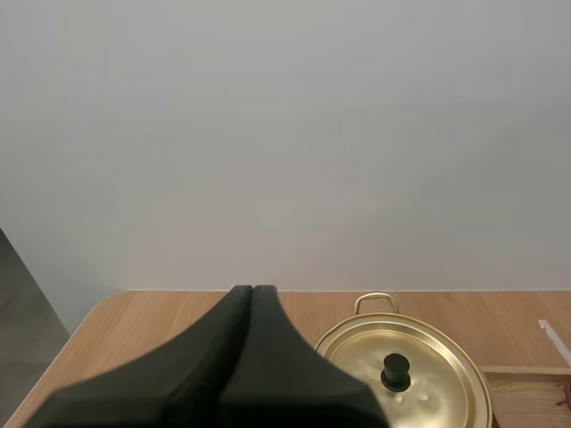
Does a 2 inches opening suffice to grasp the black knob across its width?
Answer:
Yep.
